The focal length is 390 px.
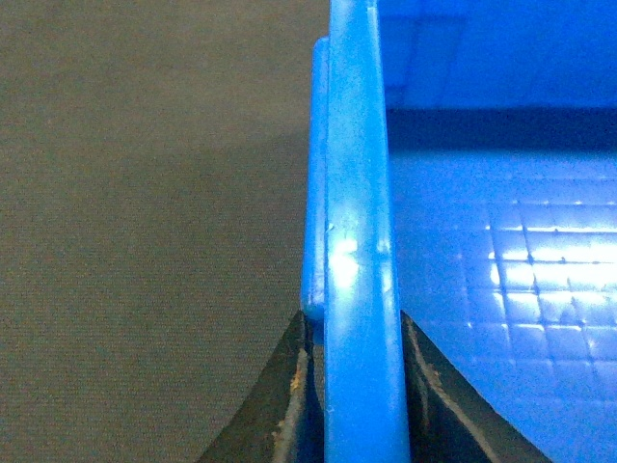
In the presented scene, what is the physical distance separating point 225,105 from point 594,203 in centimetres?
29.3

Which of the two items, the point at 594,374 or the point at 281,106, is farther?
the point at 281,106

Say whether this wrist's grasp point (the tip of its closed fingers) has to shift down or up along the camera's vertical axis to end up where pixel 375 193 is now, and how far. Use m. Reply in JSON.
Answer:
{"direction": "up", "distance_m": 0.033}

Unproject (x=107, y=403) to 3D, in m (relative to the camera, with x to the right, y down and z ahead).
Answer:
(-0.121, 0.095, 0.226)

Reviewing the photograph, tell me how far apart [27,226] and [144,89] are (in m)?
0.152

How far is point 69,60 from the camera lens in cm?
37.3

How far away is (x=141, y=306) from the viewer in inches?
9.95

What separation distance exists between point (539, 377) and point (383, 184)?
191 millimetres

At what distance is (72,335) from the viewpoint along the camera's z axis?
0.805 ft

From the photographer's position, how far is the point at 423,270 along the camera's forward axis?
25.0cm

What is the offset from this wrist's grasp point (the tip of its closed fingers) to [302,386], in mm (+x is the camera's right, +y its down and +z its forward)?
(-11, 5, -27)

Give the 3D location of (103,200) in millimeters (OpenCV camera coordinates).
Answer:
(-159, -30, 293)

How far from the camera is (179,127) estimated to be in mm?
326

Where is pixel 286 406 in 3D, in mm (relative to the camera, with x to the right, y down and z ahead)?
(-5, 29, 68)

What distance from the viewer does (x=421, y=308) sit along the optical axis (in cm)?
23.9

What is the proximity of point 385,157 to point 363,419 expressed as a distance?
0.058m

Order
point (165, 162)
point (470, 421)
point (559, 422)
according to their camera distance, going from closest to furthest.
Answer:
point (470, 421)
point (559, 422)
point (165, 162)

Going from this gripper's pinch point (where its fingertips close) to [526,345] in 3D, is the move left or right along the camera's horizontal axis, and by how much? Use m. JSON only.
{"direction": "right", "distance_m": 0.114}

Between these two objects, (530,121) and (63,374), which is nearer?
(63,374)

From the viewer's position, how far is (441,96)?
29.2cm

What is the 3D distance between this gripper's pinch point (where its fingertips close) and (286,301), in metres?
0.154

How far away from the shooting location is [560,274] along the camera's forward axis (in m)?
0.245

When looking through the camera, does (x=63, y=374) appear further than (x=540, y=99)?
No

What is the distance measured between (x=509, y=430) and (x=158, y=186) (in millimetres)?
287

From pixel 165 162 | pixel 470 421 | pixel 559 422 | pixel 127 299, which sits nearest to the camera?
pixel 470 421

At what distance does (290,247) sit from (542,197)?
0.179m

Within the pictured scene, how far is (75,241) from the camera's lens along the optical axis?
0.276 metres
